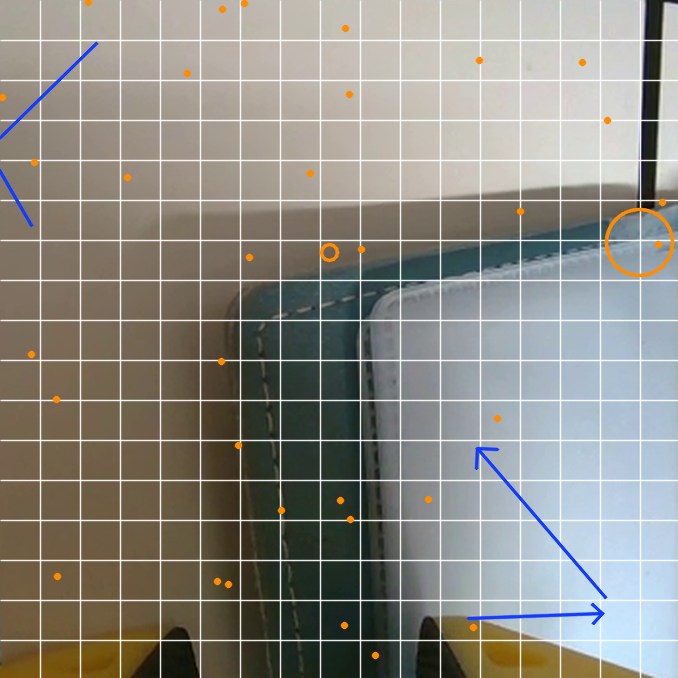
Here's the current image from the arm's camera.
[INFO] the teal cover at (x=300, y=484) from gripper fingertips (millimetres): 22
